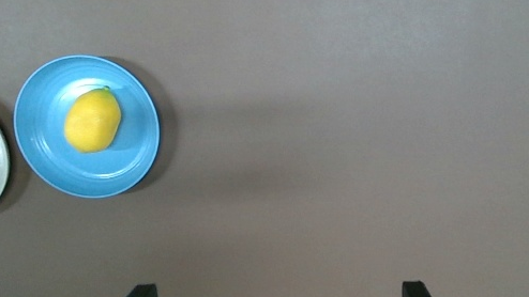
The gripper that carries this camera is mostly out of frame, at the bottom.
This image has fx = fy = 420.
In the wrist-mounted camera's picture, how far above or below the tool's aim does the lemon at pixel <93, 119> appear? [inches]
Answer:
1.6 inches up
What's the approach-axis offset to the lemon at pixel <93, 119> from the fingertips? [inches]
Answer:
around 14.4 inches
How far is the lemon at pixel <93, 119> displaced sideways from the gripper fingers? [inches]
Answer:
10.1 inches left
